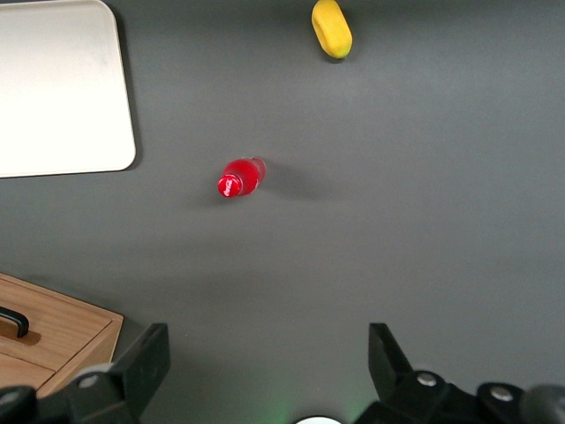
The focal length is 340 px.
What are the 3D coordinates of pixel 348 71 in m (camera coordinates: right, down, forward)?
(0.100, -0.228, 0.550)

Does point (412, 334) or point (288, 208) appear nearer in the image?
point (288, 208)

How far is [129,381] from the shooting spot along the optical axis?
4.30 inches

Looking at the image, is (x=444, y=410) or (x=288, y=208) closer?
(x=444, y=410)

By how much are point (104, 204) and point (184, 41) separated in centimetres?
31.4

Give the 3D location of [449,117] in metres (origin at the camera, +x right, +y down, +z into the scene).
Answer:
(0.271, -0.159, 0.561)

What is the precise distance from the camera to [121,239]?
621mm

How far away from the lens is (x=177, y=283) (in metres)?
0.637

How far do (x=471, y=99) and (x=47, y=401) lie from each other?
63.6 centimetres

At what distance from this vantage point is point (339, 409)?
2.269 feet

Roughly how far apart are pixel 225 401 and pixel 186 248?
333 millimetres

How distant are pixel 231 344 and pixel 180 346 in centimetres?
10.1

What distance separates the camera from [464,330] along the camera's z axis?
651 millimetres

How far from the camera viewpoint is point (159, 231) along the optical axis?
0.616 meters

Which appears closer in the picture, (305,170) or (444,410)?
(444,410)

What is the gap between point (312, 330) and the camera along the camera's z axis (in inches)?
25.76

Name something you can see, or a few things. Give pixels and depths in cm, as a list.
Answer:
- cabinet [62, 331]: 57.1 cm
- red bottle [241, 177]: 46.3 cm

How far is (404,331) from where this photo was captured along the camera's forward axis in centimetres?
65.3
